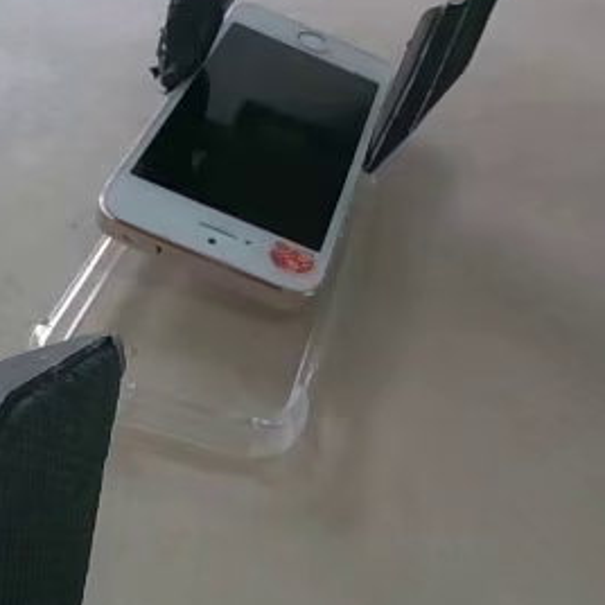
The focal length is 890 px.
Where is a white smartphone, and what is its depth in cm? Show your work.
Position in the image: (235, 183)
Endpoints: (161, 111), (352, 190)
Apparent span = sqrt((352 - 161)^2 + (190 - 111)^2) = 207 px
Physical span ≈ 5.4 cm
Depth = focal length * physical span / apparent span = 890 * 5.4 / 207 = 23.2 cm
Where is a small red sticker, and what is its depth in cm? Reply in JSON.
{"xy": [292, 258], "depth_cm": 20.7}
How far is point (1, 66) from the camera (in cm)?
25.8
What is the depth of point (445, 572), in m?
0.164
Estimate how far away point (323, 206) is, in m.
0.225
